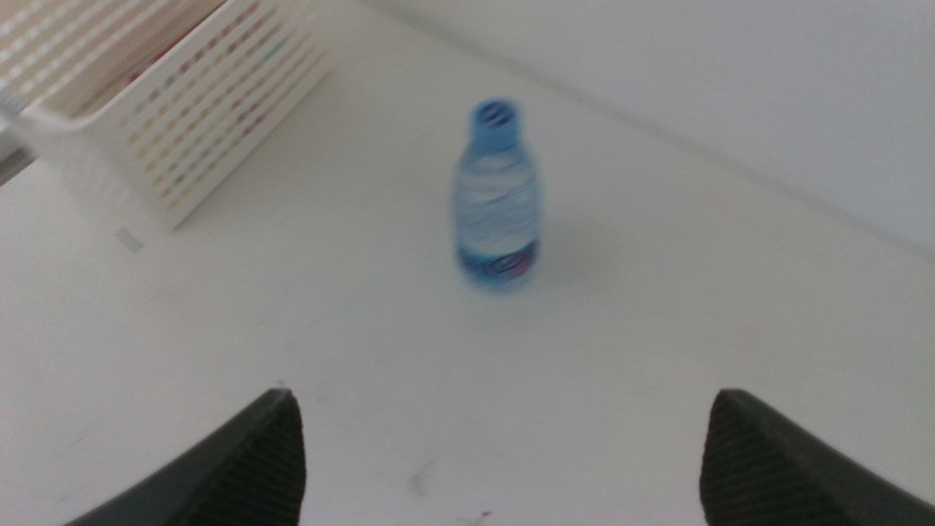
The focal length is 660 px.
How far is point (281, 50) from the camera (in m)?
0.587
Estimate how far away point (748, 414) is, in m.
0.103
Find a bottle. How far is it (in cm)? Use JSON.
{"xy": [498, 199], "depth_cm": 43.5}
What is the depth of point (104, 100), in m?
0.645
